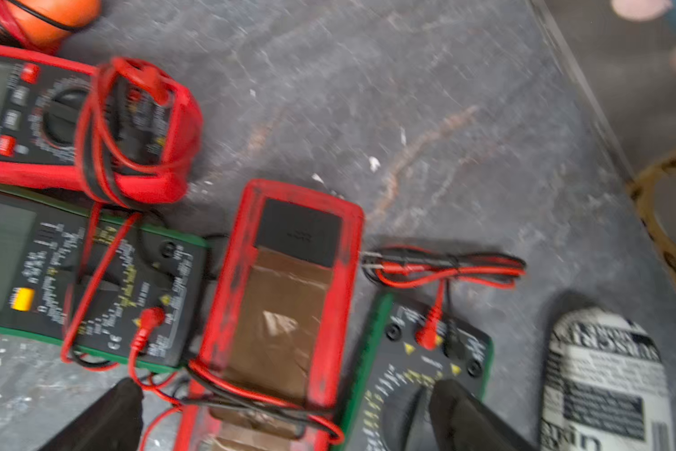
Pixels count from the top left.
To point the jaws dead-on at the red multimeter near (22, 118), how much should they move horizontally and vertically in the gripper's own frame?

Left 170 mm and up 56 mm.

Teleop check — nudging the hand 48 mm forward, would it still be short of the black multimeter near (7, 275)? Yes or no?

Yes.

In gripper-forward terms, how far away is the red multimeter near (22, 118) from the tips?

130 mm.

Would you need to slide right to line up with the black multimeter near (7, 275)? Yes or no?

No.

